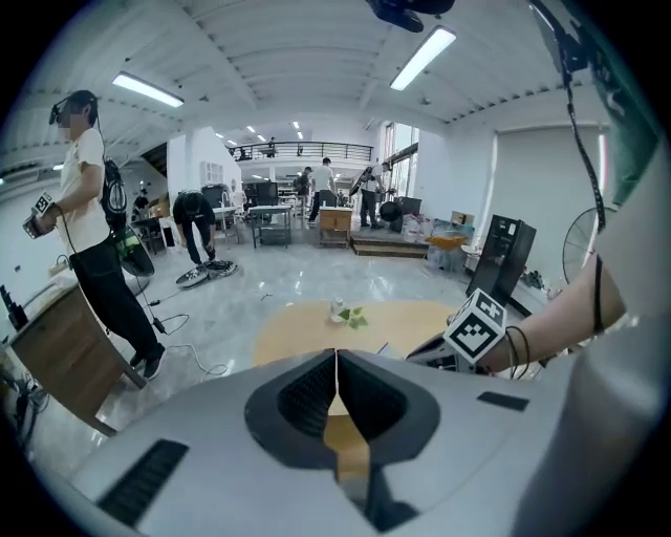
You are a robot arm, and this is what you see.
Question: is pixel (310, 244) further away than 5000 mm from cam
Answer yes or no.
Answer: no

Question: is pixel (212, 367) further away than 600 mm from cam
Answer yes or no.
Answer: yes

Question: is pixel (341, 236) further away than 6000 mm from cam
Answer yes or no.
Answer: no

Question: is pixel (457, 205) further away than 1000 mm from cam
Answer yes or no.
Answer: yes

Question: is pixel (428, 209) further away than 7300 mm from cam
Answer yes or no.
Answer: no

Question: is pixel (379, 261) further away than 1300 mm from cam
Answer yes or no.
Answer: yes

